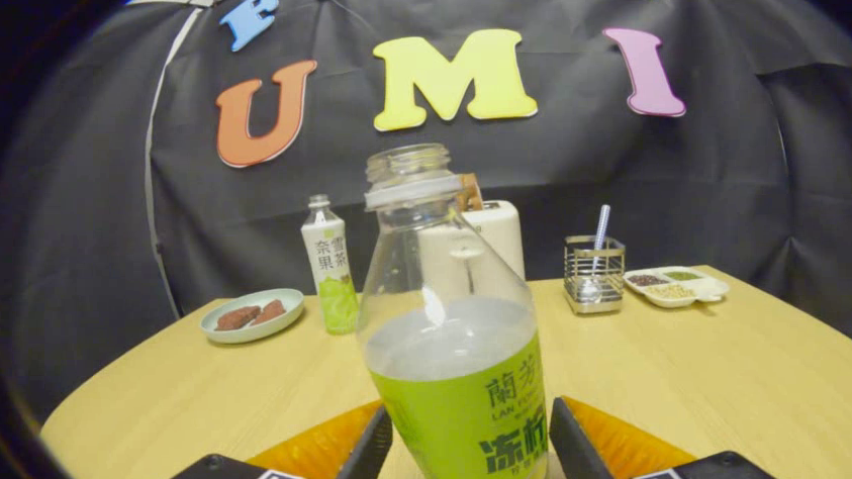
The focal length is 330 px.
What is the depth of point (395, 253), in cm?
11.0
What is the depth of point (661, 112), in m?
0.54
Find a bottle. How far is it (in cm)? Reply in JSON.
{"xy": [449, 312], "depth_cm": 10.4}
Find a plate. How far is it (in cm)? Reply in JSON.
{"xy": [251, 332], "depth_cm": 37.8}
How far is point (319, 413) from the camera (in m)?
0.24
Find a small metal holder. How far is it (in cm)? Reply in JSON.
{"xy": [592, 267], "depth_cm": 41.4}
